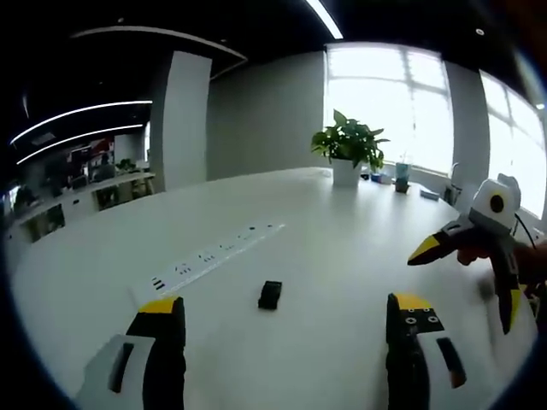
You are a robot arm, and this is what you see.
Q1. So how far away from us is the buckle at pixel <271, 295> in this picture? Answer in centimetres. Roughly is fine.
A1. approximately 18 centimeters

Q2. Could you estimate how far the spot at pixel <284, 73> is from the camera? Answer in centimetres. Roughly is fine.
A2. approximately 211 centimeters

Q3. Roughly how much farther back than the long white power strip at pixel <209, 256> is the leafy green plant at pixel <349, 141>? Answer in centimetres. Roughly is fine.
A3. approximately 46 centimeters

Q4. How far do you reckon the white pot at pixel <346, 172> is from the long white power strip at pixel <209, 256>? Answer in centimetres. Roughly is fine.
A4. approximately 73 centimeters

